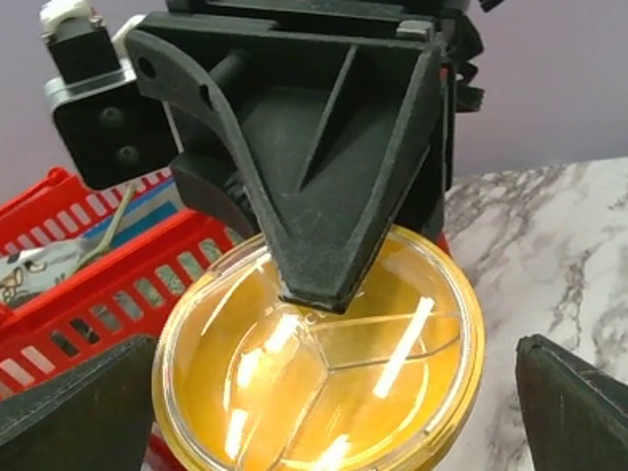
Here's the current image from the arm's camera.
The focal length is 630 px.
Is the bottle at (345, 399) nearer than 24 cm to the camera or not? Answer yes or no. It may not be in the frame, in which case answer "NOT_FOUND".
NOT_FOUND
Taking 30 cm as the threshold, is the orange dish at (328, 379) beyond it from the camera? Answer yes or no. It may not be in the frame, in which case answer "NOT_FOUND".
no
